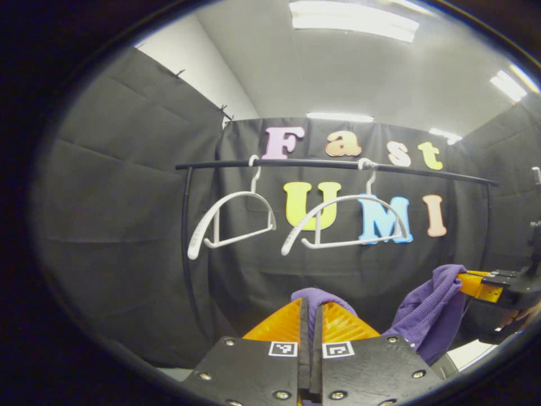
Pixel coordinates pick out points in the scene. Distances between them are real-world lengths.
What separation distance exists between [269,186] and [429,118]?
2.490 meters

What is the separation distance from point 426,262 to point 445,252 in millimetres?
140

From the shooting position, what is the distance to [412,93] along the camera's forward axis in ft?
4.236

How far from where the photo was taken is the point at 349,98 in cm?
195.5

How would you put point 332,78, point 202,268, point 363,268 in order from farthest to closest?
point 332,78
point 202,268
point 363,268

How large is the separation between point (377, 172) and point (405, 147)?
314 mm

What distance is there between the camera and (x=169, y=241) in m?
0.931

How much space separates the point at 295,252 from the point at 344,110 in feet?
8.374

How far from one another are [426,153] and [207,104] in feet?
5.625

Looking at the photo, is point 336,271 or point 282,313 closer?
point 282,313

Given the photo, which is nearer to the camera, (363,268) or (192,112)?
(363,268)

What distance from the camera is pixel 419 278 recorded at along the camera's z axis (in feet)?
2.029

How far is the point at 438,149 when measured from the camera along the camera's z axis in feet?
2.606

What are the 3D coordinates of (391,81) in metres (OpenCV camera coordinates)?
(1.326, -1.703, 1.304)

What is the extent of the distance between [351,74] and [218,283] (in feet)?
8.920

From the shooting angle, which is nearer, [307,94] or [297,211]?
[297,211]

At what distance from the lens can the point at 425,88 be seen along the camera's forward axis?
107.4 cm

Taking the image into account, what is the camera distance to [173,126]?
0.956 m

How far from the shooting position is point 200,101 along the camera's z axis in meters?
1.147

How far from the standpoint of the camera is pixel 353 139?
966mm

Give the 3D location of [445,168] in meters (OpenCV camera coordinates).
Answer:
(1.118, -0.269, 0.736)

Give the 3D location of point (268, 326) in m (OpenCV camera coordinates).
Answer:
(-0.006, 0.082, 0.083)

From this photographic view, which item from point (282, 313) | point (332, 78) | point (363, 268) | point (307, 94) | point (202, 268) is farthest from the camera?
point (307, 94)
